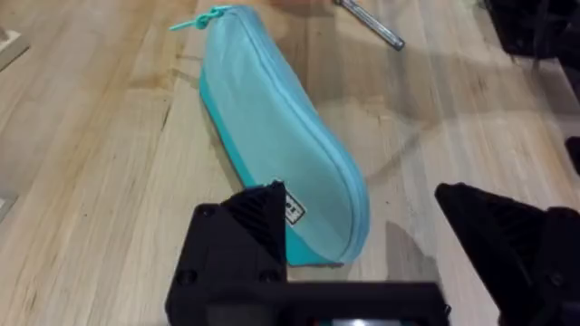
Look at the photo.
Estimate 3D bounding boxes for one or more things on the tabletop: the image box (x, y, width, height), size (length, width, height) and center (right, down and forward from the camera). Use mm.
- teal pencil case: [172, 5, 198, 260], [244, 57, 96], [-24, -32, 265] mm

